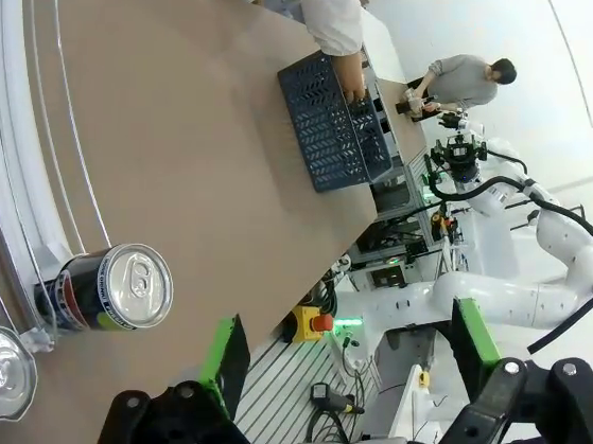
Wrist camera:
**Question:** How do the basket and the can near column 116, row 288 compare, which is closer to the camera?
**Answer:** The can

**Question:** The basket: how wide, in meters? Round it.
**Answer:** 0.18m

**Question:** Determine the length of the basket. (in meters) Round it.
**Answer:** 0.28m

